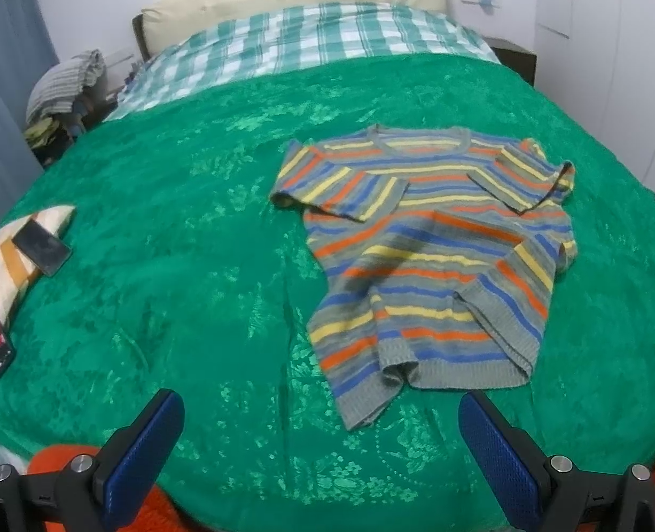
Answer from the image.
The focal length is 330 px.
Distance of the spot at (160,184) from the lens? I need it in mm. Answer in JSON.
Answer: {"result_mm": 551}
what depth is the spot at (135,79) at
I need it in mm. Answer in JSON.
Answer: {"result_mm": 1380}
Could you estimate how far the spot at (147,329) is from the camera? I need it in mm. Answer in JSON.
Answer: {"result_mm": 339}
Which has the lower depth value, the spot at (445,412) or the spot at (501,455)? Answer in JSON.
Answer: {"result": "spot at (501,455)"}
Say which is nearer to the lens: the spot at (202,300) or the spot at (135,198). Answer in JSON.
Answer: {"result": "spot at (202,300)"}
If you stretched a string from the spot at (135,198) straight to the spot at (147,329), how long would it be? I need it in mm. Answer in JSON.
Answer: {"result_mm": 324}
